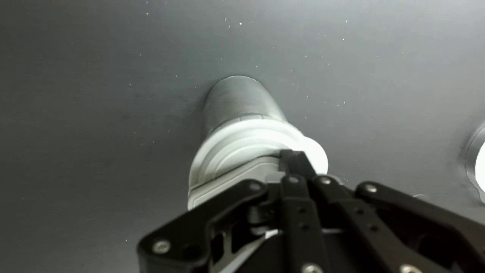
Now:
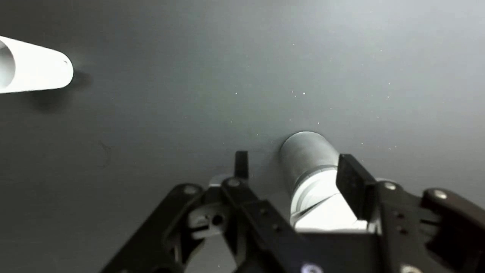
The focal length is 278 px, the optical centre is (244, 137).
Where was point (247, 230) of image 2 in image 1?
on the gripper
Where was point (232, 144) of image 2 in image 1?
[142, 86]
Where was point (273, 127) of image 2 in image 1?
[198, 67]
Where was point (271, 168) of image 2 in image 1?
[194, 121]
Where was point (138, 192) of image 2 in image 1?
[7, 146]
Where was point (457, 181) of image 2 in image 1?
[402, 146]
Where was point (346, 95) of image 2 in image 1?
[293, 32]
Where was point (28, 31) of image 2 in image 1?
out of view
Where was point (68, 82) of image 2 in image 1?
out of view
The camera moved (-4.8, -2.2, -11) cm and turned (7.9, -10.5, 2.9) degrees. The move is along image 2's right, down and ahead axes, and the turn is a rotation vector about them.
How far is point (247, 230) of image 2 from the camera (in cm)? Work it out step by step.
Same point in image 1: it moves with the camera, so can't triangulate
Estimated depth ≈ 9.4 cm
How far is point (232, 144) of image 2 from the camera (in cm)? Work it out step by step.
Same point in image 1: (142, 86)
Lens distortion: small
Without the rotation = (142, 86) rotated by (-7.9, 10.5, -2.9) degrees = (196, 130)
Disparity in x = 196 - 232 = -36 px
Pixels from centre = 196 - 244 = -48 px
Depth = (focal length · move right - pixels from centre · move ahead) / disparity = (278 · (-4.8) - (-48) · (-11)) / (-36) = (-1334.4 - 528) / (-36) = -1862.4 / (-36) = 51.7 cm
